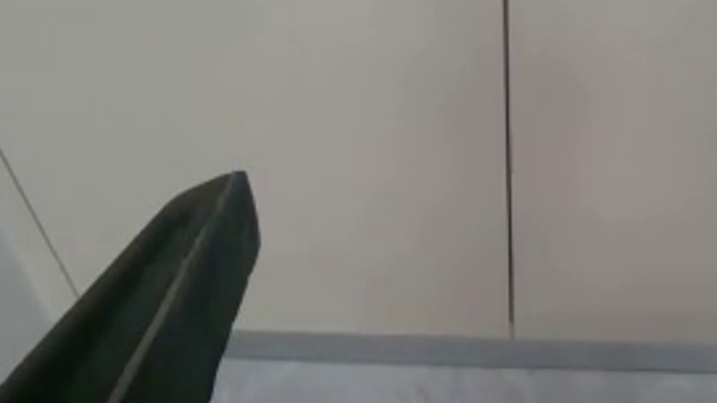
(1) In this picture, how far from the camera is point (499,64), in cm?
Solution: 53.8 centimetres.
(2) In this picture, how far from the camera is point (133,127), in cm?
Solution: 63.4 centimetres.
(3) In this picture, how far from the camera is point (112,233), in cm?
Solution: 70.9 centimetres.
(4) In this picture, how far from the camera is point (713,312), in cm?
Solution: 64.6 centimetres.
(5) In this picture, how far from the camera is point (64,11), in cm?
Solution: 58.3 centimetres.
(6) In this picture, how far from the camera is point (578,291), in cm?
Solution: 66.0 centimetres.
